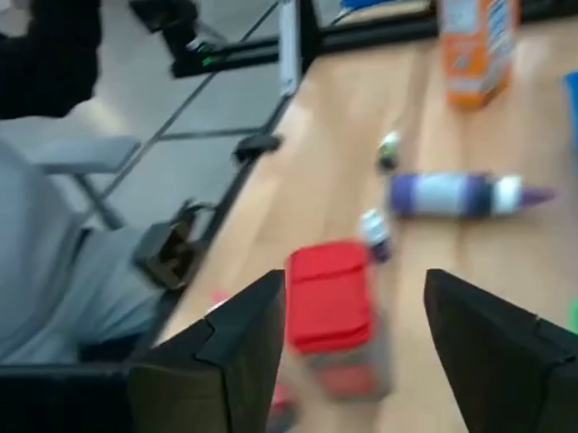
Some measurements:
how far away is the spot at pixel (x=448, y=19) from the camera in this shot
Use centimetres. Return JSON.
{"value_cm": 35.6}
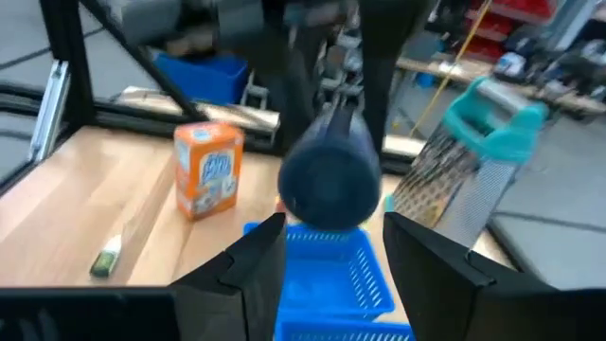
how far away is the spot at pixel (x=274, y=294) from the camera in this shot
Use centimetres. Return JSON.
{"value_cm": 8.3}
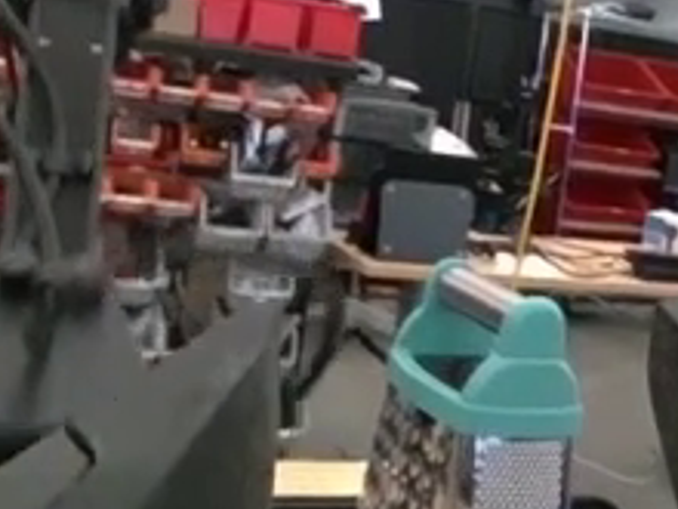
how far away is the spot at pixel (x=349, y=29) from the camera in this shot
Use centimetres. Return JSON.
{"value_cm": 241.4}
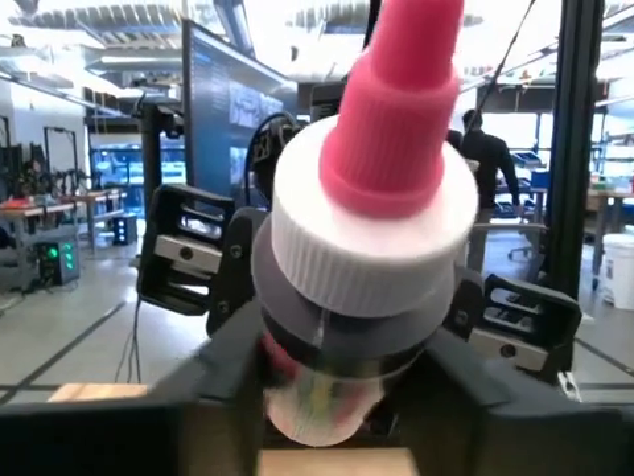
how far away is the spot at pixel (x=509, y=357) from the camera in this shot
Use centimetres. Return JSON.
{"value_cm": 17.9}
